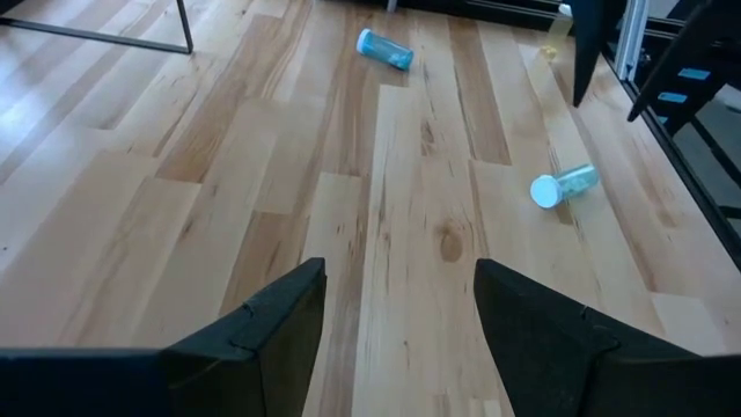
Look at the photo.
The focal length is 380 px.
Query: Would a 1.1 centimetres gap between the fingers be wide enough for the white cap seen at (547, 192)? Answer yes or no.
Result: No.
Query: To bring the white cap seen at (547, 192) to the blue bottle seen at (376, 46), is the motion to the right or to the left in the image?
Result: Left.
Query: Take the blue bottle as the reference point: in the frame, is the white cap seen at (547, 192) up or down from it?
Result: Down.
